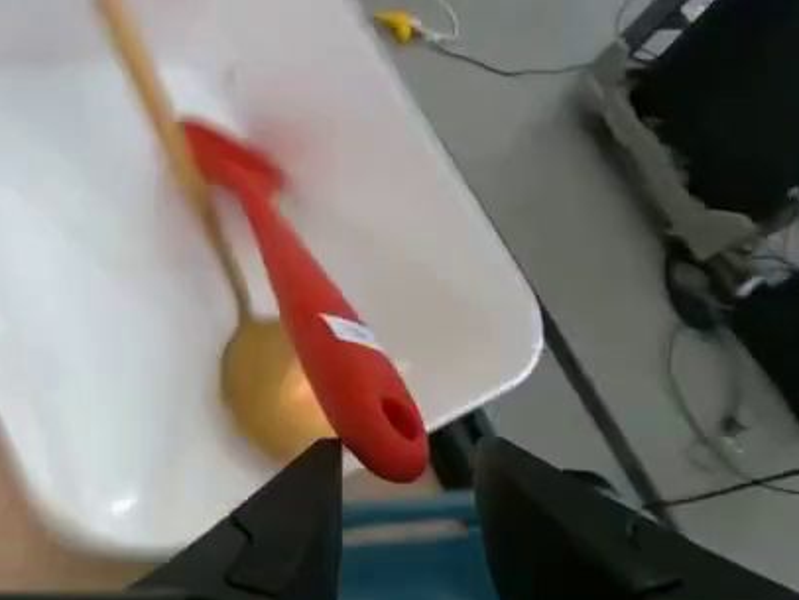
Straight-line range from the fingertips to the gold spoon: 9.6 cm.
